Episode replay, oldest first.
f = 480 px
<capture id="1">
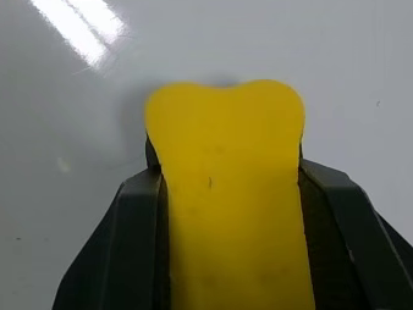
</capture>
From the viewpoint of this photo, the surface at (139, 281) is 6.5 cm away.
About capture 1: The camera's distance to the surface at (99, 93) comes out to 11.2 cm.
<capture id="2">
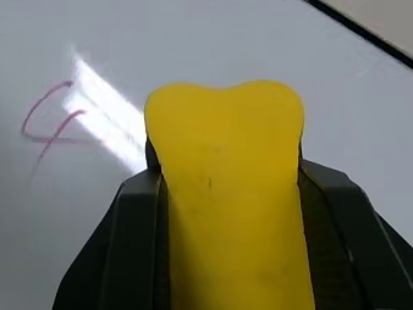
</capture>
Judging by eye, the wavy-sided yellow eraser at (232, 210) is 9.1 cm from the camera.
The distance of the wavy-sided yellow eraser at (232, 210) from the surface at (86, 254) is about 3.0 cm.
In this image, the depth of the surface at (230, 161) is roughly 9.6 cm.
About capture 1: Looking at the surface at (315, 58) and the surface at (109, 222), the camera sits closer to the surface at (109, 222).
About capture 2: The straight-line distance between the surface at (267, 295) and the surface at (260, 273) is 0.4 cm.
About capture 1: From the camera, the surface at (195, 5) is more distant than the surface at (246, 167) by 2.5 cm.
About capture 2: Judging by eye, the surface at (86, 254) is 7.3 cm from the camera.
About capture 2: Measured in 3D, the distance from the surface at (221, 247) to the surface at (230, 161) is 1.8 cm.
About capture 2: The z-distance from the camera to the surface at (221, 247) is 8.8 cm.
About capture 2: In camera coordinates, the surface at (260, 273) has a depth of 8.6 cm.
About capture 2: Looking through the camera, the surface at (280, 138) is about 10.0 cm away.
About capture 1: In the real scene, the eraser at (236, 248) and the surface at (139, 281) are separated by 2.5 cm, point to point.
